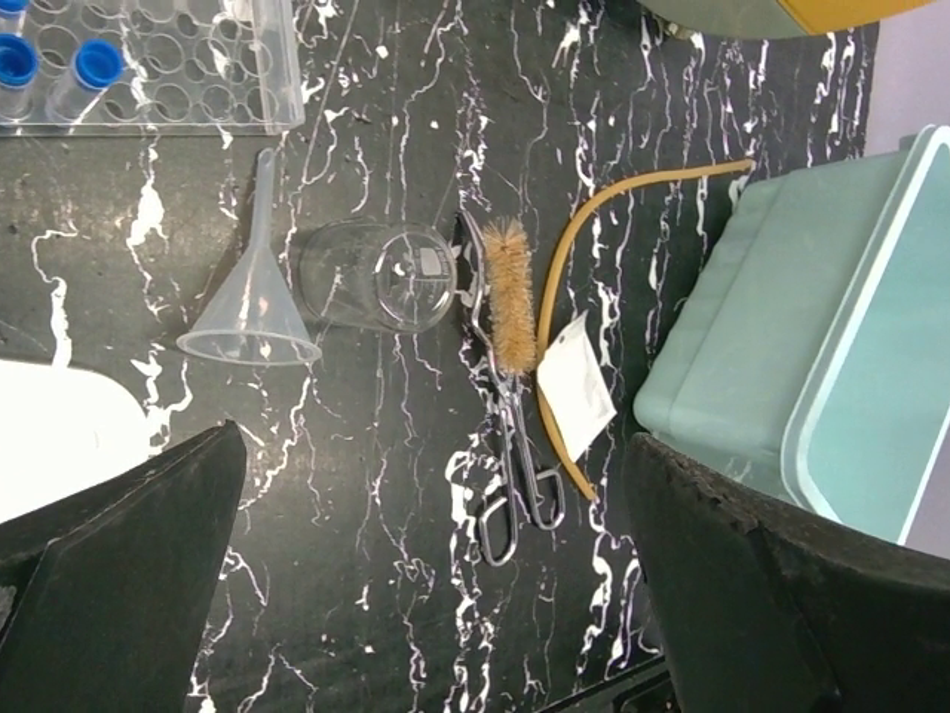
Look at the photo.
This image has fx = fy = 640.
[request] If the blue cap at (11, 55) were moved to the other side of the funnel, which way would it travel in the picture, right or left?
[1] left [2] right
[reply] [2]
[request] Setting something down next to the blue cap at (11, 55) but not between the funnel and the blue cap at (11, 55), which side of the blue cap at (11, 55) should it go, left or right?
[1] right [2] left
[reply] [2]
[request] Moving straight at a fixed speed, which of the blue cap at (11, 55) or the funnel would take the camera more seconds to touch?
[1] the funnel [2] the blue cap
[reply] [1]
